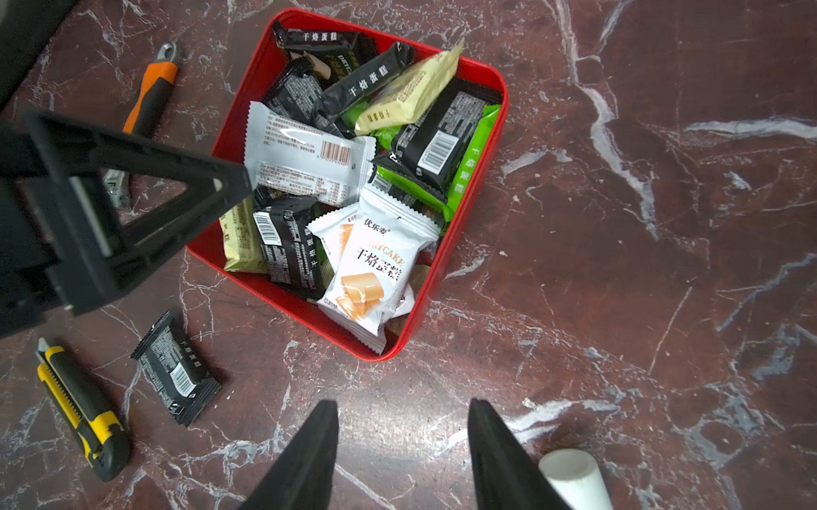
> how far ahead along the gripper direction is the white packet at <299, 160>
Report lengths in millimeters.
150
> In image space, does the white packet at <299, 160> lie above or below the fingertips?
Above
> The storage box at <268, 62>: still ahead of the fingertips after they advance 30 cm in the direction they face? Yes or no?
No
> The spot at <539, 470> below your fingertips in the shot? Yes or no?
Yes
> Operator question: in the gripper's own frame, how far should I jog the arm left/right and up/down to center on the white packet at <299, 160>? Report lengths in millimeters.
75 to the left, then 50 up
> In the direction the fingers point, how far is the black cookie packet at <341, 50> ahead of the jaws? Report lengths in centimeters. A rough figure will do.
18
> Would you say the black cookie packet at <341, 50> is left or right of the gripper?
left
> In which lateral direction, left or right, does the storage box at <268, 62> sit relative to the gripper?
left
